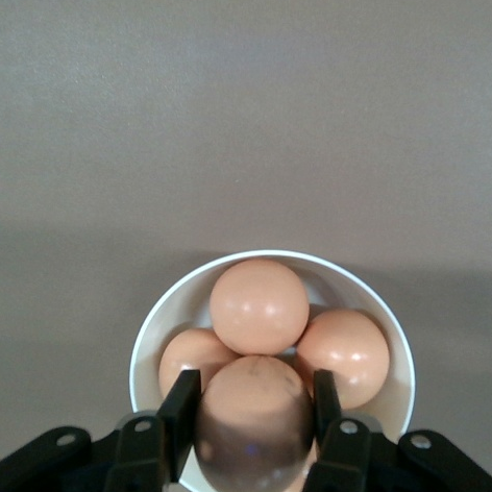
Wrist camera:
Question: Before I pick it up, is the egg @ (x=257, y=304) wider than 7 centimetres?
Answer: No

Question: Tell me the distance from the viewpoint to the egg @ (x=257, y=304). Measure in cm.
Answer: 15.2 centimetres

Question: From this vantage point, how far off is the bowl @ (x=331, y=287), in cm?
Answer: 19.4 centimetres

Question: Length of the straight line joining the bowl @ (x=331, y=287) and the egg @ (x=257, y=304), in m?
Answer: 0.053 metres

